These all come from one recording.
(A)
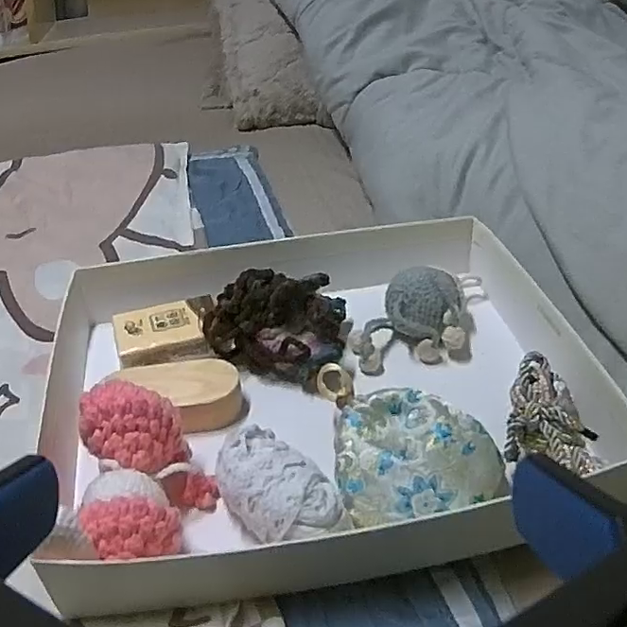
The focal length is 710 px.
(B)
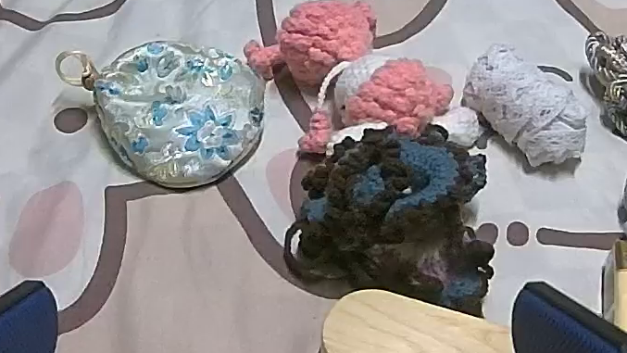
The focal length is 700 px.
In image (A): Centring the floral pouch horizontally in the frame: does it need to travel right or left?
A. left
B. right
A
